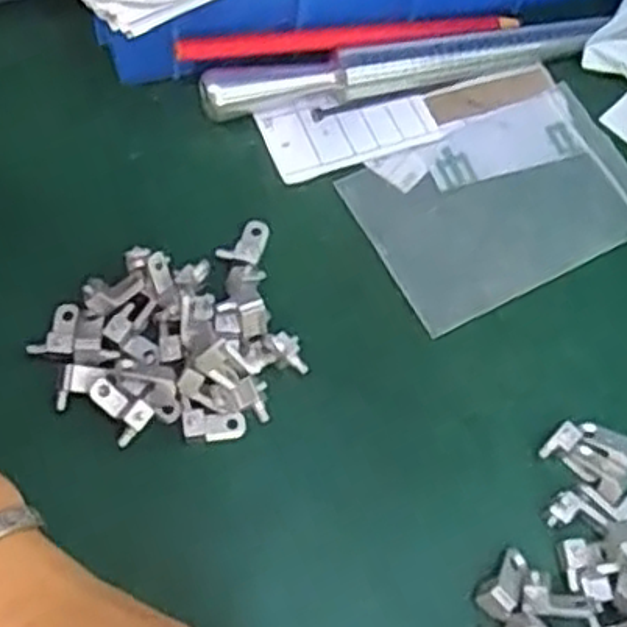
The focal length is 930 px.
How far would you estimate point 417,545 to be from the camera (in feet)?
1.12

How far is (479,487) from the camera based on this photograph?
0.35 metres

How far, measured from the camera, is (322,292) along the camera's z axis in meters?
0.38

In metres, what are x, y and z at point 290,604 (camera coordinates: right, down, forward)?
(-0.008, 0.100, 0.331)

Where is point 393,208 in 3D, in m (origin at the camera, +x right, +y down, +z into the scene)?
(0.034, -0.045, 0.395)

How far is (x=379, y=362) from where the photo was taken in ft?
1.21

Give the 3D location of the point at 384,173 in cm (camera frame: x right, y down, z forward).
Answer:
(3.1, -6.0, 40.1)

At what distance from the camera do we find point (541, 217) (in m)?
0.40

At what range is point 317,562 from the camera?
0.34 meters

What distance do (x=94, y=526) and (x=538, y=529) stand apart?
15.9 centimetres

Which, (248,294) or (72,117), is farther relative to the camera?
(72,117)

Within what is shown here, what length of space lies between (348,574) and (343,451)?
4.4 centimetres

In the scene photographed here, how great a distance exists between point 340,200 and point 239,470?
0.12m

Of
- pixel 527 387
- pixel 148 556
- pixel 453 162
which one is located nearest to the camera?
pixel 148 556

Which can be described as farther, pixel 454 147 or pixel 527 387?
pixel 454 147

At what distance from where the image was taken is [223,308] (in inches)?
13.93

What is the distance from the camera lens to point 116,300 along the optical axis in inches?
14.20

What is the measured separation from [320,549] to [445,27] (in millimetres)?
234

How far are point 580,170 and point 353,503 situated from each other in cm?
18.0

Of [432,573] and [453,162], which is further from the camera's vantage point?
[453,162]

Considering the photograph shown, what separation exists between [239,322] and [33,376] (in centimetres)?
7.9

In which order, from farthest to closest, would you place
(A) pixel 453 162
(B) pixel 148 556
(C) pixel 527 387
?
(A) pixel 453 162 > (C) pixel 527 387 > (B) pixel 148 556

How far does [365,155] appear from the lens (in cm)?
40.3
